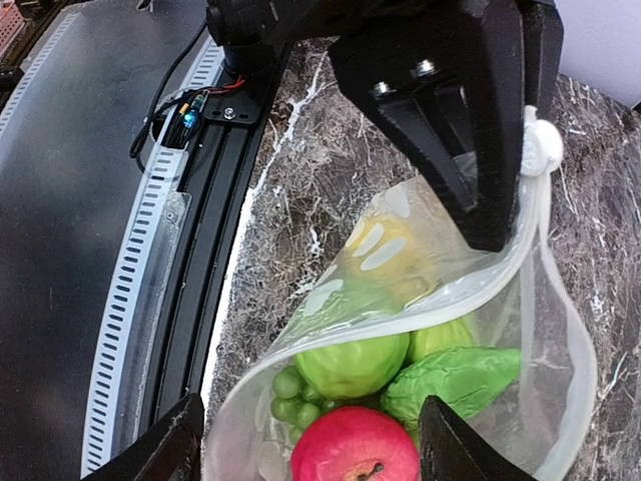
alignment move for the white slotted strip near (165, 160)?
1. left: 0.173 m, up: 0.012 m 2. right: 0.173 m, up: 0.012 m
1
Report the red apple near (355, 443)'s offset above or below the gripper's aim line in the gripper's own frame.
1. down: 0.073 m 2. up: 0.073 m
1
Am I to the right of the red apple near (355, 443), meaning I should slide left?
1. No 2. Yes
1
Distance the end effector must still advance to draw even with the red apple near (355, 443)?
1. 0.047 m 2. 0.032 m
2
I want to know how far the green apple near (351, 370) is from the camera.
1. 0.183 m 2. 0.091 m
1
